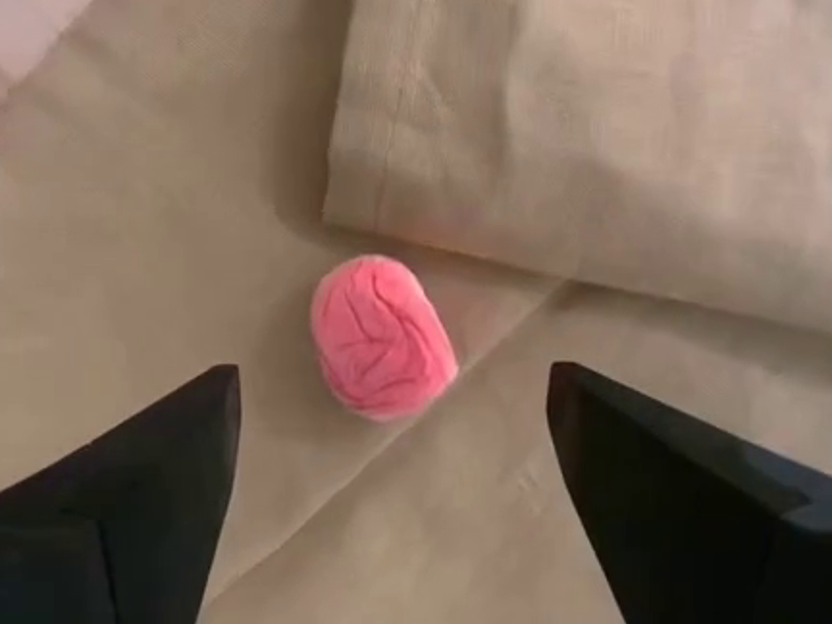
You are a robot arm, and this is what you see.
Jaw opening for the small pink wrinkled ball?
1.1 inches
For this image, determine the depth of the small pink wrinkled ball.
5.1 inches
